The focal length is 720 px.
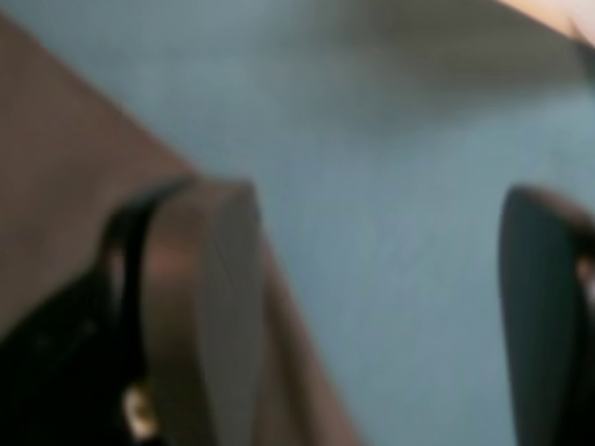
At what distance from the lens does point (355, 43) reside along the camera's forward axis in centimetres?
23.1

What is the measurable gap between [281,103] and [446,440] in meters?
0.12

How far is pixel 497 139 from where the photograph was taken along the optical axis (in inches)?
8.57

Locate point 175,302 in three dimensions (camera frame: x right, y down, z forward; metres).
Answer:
(-0.013, 0.009, 0.082)

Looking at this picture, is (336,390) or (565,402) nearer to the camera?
(565,402)

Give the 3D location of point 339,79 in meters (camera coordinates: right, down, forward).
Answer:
(0.014, -0.045, 0.229)

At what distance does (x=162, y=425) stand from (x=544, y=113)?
169mm

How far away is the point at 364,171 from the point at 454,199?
29 millimetres

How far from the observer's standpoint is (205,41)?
0.24 metres

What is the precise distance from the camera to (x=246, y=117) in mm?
231

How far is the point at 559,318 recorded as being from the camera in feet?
0.27

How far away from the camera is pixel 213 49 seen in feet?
0.78

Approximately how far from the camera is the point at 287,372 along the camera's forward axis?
0.21 meters

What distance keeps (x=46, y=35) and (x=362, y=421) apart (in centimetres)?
15.9

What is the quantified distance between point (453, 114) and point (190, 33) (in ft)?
0.29

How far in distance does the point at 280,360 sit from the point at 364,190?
57mm

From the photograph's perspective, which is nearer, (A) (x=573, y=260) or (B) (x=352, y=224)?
(A) (x=573, y=260)

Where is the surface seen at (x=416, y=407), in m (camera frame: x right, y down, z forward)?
(0.035, 0.054, 0.204)

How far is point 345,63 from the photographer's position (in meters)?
0.23

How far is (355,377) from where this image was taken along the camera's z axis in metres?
0.21

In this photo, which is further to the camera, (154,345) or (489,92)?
(489,92)
